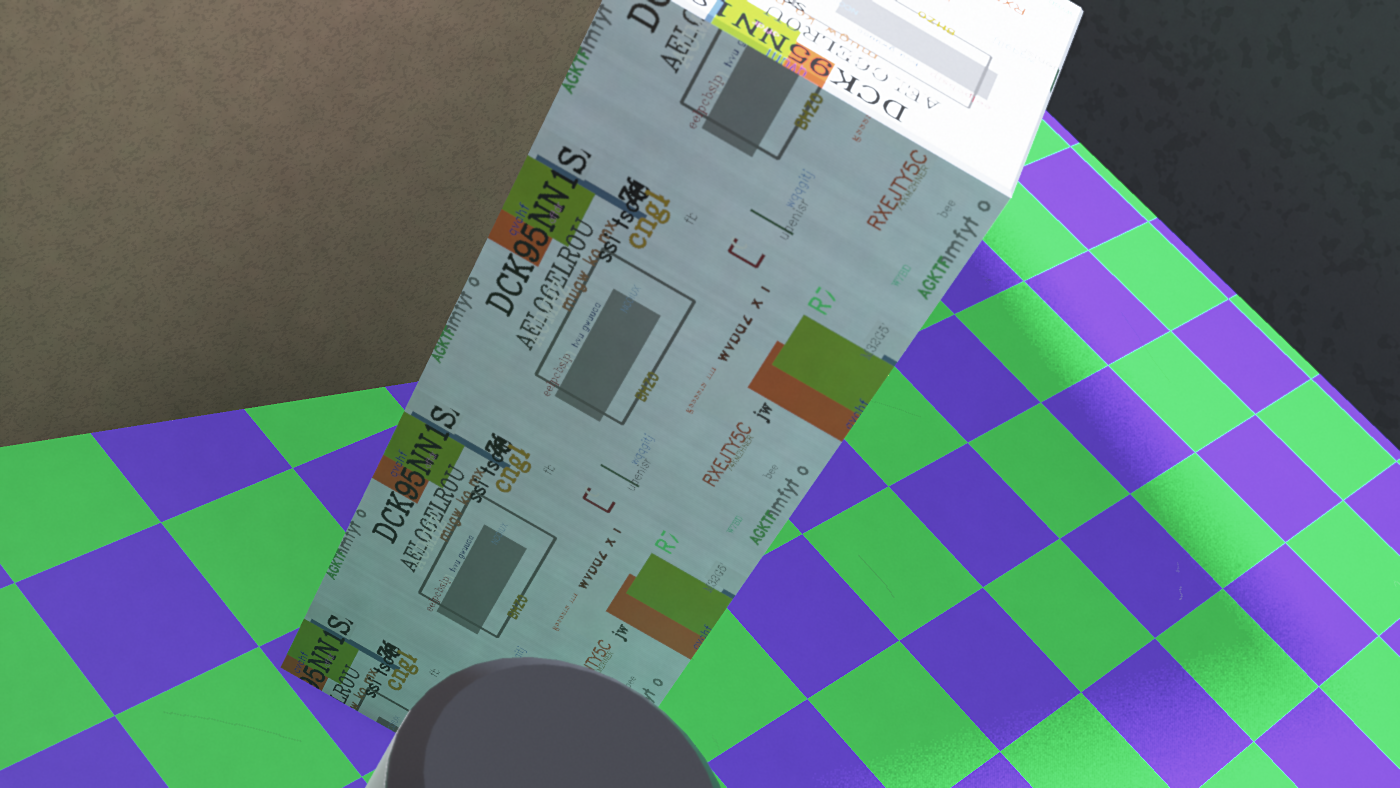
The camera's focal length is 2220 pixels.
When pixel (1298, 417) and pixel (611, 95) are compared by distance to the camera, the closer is pixel (611, 95).
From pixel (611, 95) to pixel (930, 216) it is 5.5 centimeters.
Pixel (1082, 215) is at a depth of 71.7 centimeters.
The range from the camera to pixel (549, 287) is 38.9 centimeters.
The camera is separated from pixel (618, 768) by 32.1 centimeters.
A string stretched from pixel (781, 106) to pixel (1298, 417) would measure 38.4 centimeters.
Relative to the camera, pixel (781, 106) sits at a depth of 35.3 centimeters.
